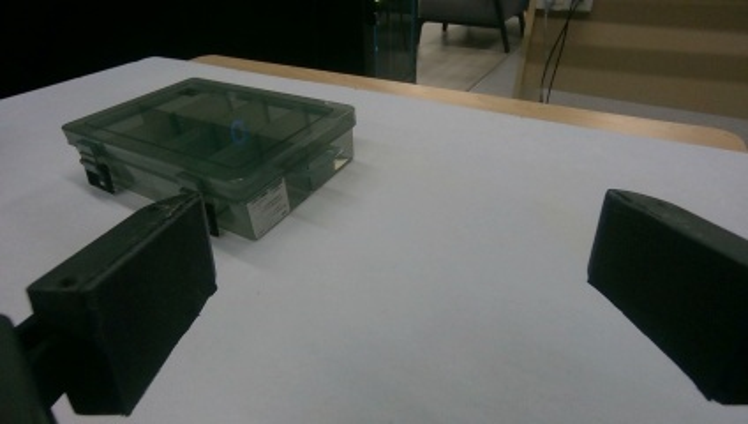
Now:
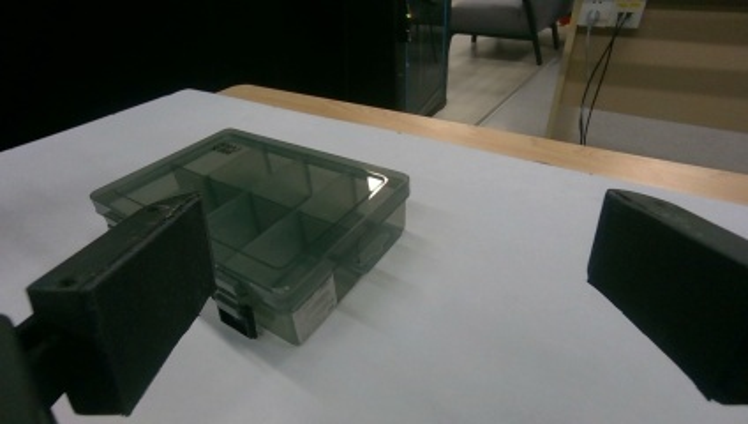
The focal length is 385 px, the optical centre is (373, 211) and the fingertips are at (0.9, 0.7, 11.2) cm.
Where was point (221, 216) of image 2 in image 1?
[185, 141]
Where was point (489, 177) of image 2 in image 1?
[433, 120]
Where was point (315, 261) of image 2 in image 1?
[266, 162]
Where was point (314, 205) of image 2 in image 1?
[270, 130]
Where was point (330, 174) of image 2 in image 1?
[285, 110]
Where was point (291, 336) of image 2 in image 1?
[248, 230]
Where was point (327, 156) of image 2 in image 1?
[282, 95]
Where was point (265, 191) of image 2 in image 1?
[225, 122]
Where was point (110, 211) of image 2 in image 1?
[82, 138]
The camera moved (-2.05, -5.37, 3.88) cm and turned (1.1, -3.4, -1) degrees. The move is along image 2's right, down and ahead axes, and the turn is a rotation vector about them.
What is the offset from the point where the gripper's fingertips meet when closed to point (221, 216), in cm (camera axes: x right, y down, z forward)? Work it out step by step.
Same point in image 1: (185, 141)
Lens distortion: small
Without the rotation = (185, 141) rotated by (-1.1, 3.4, 1) degrees = (214, 147)
Parallax in y = 147 - 216 = -69 px
Pixels from centre = 147 - 211 = -64 px
Depth = (focal length · move down - pixels from centre · move ahead) / parallax = (385 · (-5.37) - (-64) · 3.88) / (-69) = (-2067.45 - (-248.32)) / (-69) = -1819.13 / (-69) = 26.4 cm
Right of the camera = (x - centre x) · depth / focal length = (221 - 373) · 26.4 / 385 = -10.4 cm
Down from the camera = (y - centre y) · depth / focal length = (216 - 211) · 26.4 / 385 = 0.3 cm
Offset = (right, down, depth) - fingertips = (-10.4, 0.3, 26.4) - (0.9, 0.7, 11.2) = (-11.3, -0.4, 15.2) cm
Would closing now pinch that exact spot? no
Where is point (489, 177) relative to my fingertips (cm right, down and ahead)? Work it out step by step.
Same point in image 1: (433, 120)
Lens distortion: small
Without the rotation = (433, 120) rotated by (-1.1, 3.4, 1) degrees = (458, 128)
Parallax in y = 128 - 177 = -49 px
Pixels from centre = 128 - 211 = -83 px
Depth = (focal length · move down - pixels from centre · move ahead) / parallax = (385 · (-5.37) - (-83) · 3.88) / (-49) = (-2067.45 - (-322.04)) / (-49) = -1745.41 / (-49) = 35.6 cm
Right of the camera = (x - centre x) · depth / focal length = (489 - 373) · 35.6 / 385 = 10.7 cm
Down from the camera = (y - centre y) · depth / focal length = (177 - 211) · 35.6 / 385 = -3.1 cm
Offset = (right, down, depth) - fingertips = (10.7, -3.1, 35.6) - (0.9, 0.7, 11.2) = (9.8, -3.8, 24.4) cm
Would closing now pinch that exact spot? no
